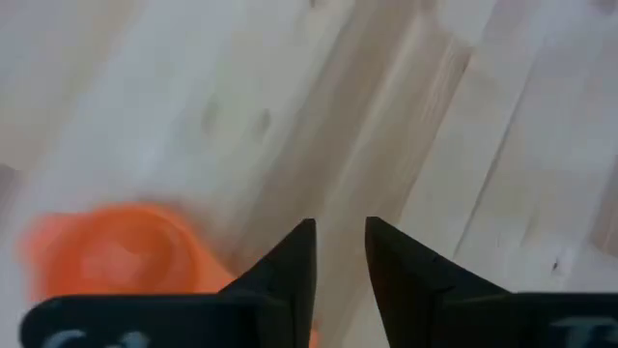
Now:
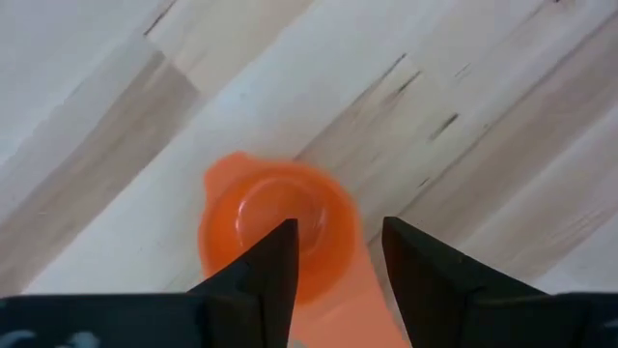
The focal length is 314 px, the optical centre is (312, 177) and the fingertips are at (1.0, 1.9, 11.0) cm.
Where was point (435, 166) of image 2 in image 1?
[266, 164]
